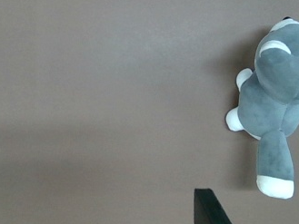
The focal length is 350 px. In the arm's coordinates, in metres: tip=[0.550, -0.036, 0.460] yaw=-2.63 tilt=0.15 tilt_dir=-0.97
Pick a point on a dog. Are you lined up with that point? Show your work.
Dog: pixel (289, 98)
Spot straight below the gripper: (109, 108)
Gap right in the picture ≈ 0.266 m
Gap up in the picture ≈ 0.022 m
Picture right, in the arm's axes = (cos(yaw), sin(yaw)) = (cos(-2.63), sin(-2.63)) = (-0.872, -0.490)
Picture up, in the arm's axes = (-sin(yaw), cos(yaw)) = (0.490, -0.872)
Move = gap right · picture right + gap up · picture up = 0.266 · (-0.872, -0.490) + 0.022 · (0.490, -0.872) = (-0.221, -0.150) m
Target = tip + move = (0.550, -0.036) + (-0.221, -0.150) = (0.329, -0.186) m
Length of the move = √((-0.221)² + (-0.150)²) = 0.267 m
Lined up (within 0.02 m)? 0.267 ≥ 0.02, so no
